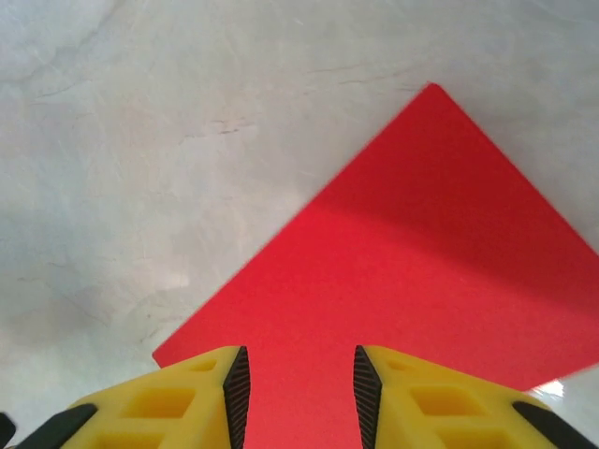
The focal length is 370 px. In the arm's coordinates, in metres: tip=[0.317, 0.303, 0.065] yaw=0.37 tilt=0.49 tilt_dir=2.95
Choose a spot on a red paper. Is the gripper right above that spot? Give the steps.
Red paper: pixel (412, 253)
Going straight down, the gripper lands at: (358, 290)
Gap right in the picture ≈ 0.019 m
Gap up in the picture ≈ 0.017 m
Picture right, in the arm's axes = (cos(yaw), sin(yaw)) = (cos(0.37), sin(0.37)) = (0.932, 0.362)
Picture up, in the arm's axes = (-sin(yaw), cos(yaw)) = (-0.362, 0.932)
Move = gap right · picture right + gap up · picture up = 0.019 · (0.932, 0.362) + 0.017 · (-0.362, 0.932) = (0.012, 0.023) m
Target = tip + move = (0.317, 0.303) + (0.012, 0.023) = (0.329, 0.326) m
Distance to move = √(0.012² + 0.023²) = 0.026 m
Lined up (within 0.02 m)? 0.026 ≥ 0.02, so no
